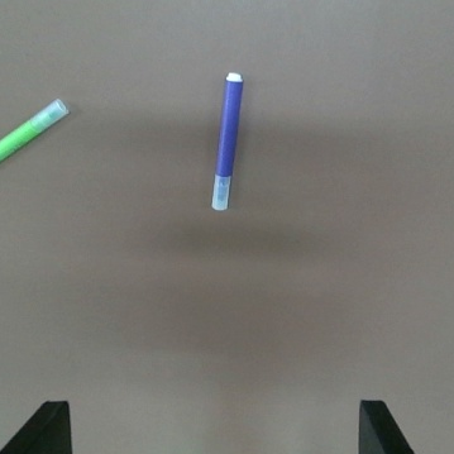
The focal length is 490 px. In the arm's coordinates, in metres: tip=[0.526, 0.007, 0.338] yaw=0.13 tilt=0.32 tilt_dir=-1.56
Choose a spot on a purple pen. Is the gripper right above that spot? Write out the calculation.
Purple pen: pixel (228, 141)
Spot straight below the gripper: (249, 152)
Offset right in the picture ~ -0.019 m
Offset up in the picture ~ 0.014 m
Picture right, in the arm's axes = (cos(yaw), sin(yaw)) = (cos(0.13), sin(0.13)) = (0.992, 0.130)
Picture up, in the arm's axes = (-sin(yaw), cos(yaw)) = (-0.130, 0.992)
Move = offset right * picture right + offset up * picture up = -0.019 * (0.992, 0.130) + 0.014 * (-0.130, 0.992) = (-0.021, 0.011) m
New position = tip + move = (0.526, 0.007) + (-0.021, 0.011) = (0.505, 0.018) m
Distance to move = sqrt((-0.021)**2 + 0.011**2) = 0.024 m
Lined up (within 0.02 m)? 0.024 >= 0.02, so no
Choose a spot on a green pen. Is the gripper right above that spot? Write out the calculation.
Green pen: pixel (13, 141)
Spot straight below the gripper: (249, 152)
Offset right in the picture ~ -0.229 m
Offset up in the picture ~ 0.017 m
Picture right, in the arm's axes = (cos(yaw), sin(yaw)) = (cos(0.13), sin(0.13)) = (0.992, 0.130)
Picture up, in the arm's axes = (-sin(yaw), cos(yaw)) = (-0.130, 0.992)
Move = offset right * picture right + offset up * picture up = -0.229 * (0.992, 0.130) + 0.017 * (-0.130, 0.992) = (-0.229, -0.013) m
New position = tip + move = (0.526, 0.007) + (-0.229, -0.013) = (0.297, -0.006) m
Distance to move = sqrt((-0.229)**2 + (-0.013)**2) = 0.229 m
Lined up (within 0.02 m)? 0.229 >= 0.02, so no
